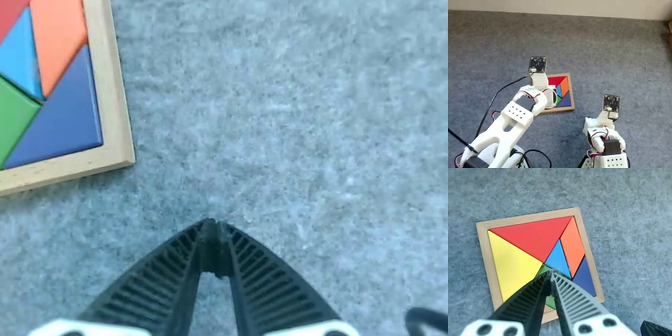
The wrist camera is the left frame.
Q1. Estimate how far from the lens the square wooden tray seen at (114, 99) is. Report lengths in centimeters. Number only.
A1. 14.7

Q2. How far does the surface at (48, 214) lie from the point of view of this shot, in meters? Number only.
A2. 0.153

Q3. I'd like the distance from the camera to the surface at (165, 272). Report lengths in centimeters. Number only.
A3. 9.7

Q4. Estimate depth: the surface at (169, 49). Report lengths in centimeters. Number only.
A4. 15.4

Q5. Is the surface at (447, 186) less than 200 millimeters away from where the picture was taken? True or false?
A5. true

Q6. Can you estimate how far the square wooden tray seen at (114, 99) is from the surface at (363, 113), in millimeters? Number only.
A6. 106

